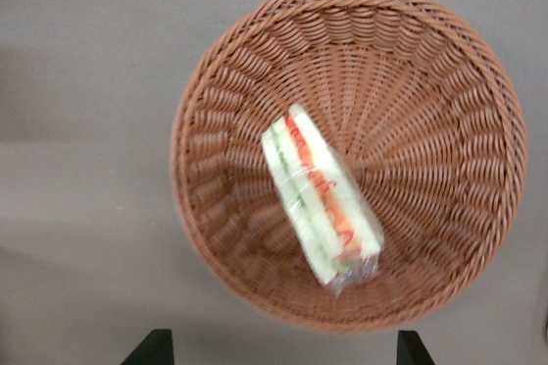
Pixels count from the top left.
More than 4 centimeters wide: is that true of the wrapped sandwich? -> yes
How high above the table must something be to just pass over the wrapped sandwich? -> 12.8 centimeters
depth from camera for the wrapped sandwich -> 26.0 centimeters
